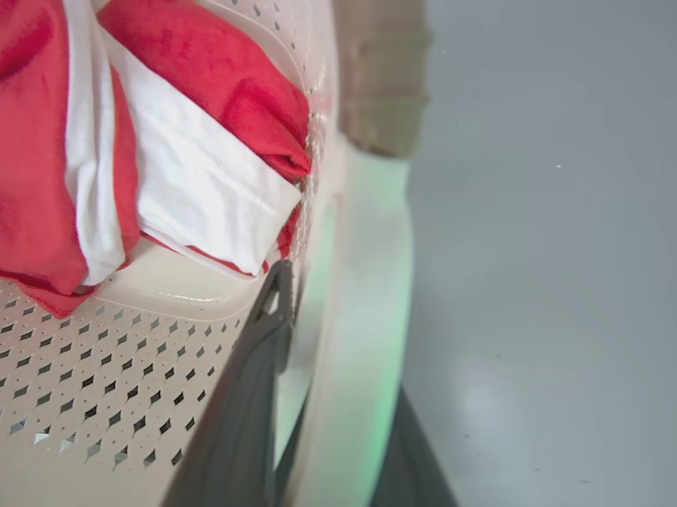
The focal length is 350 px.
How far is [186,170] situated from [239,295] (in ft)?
0.33

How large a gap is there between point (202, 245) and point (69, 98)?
94 millimetres

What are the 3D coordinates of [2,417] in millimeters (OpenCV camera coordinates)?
(-184, 91, 167)

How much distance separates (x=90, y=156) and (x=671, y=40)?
1.361 feet

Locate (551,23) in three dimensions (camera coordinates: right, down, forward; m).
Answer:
(0.162, -0.176, 0.275)

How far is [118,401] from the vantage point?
0.649 feet

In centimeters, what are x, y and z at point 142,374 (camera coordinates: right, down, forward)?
(-12.7, 7.9, 21.3)

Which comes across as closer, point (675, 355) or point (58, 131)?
point (58, 131)

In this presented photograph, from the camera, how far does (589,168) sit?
12.46 inches

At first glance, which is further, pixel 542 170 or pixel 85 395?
pixel 542 170

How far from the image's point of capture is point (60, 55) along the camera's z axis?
0.14 m

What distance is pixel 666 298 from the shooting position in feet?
1.17

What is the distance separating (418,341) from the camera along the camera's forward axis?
1.260 feet

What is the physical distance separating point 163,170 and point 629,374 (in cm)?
48.6

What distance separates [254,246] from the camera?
0.625ft

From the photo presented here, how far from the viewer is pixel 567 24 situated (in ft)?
0.90

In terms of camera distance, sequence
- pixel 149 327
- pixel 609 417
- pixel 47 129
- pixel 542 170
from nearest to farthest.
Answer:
pixel 47 129, pixel 149 327, pixel 542 170, pixel 609 417

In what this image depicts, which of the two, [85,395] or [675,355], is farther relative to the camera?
[675,355]

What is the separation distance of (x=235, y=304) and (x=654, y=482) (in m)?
0.59

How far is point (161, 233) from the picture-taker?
19.6cm

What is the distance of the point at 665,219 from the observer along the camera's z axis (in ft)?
1.08

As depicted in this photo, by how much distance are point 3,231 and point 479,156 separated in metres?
0.35

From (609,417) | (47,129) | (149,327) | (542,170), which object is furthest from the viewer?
(609,417)
